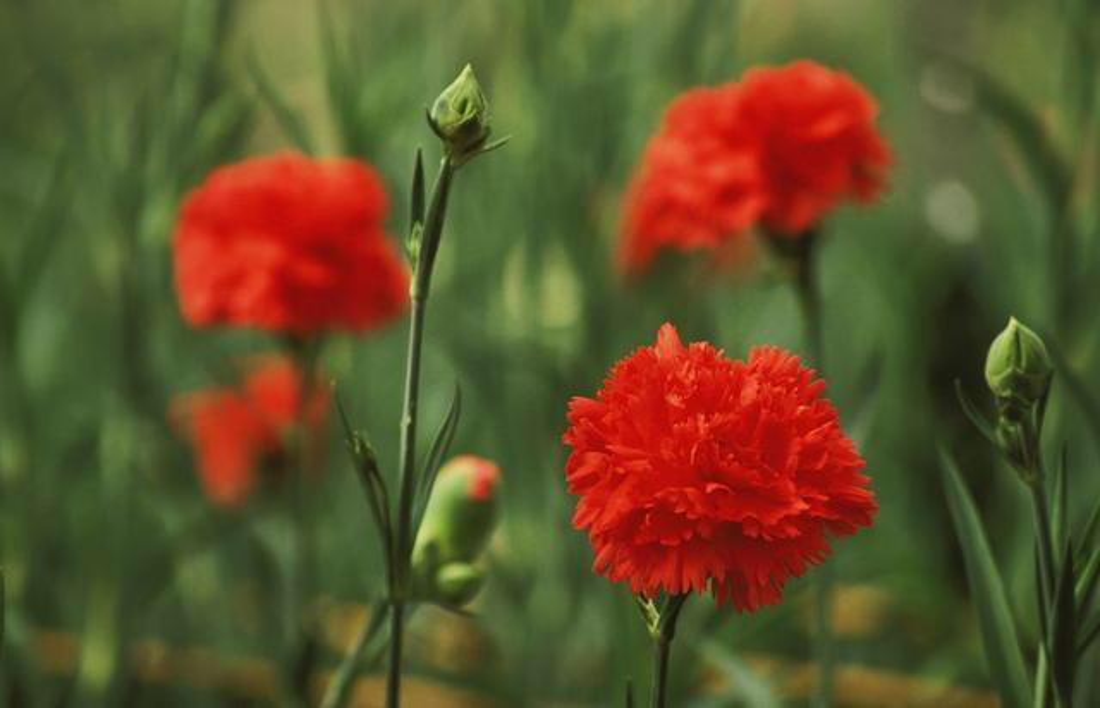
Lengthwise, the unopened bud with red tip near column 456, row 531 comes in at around 3.4 cm.
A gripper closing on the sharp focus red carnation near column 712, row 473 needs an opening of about 5.7 cm.
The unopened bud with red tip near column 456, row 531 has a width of 1.6 cm.
